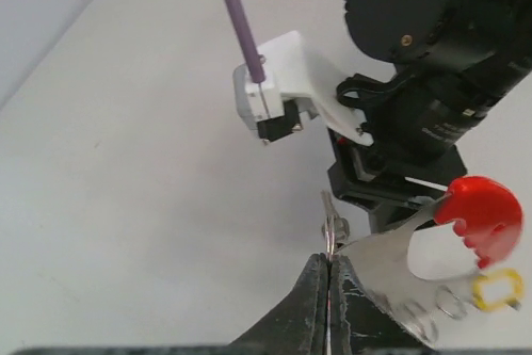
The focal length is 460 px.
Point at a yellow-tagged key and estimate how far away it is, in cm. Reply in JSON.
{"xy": [497, 289], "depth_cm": 36.3}
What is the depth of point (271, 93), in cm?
23.4
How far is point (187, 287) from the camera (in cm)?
42.4
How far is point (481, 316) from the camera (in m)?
0.358
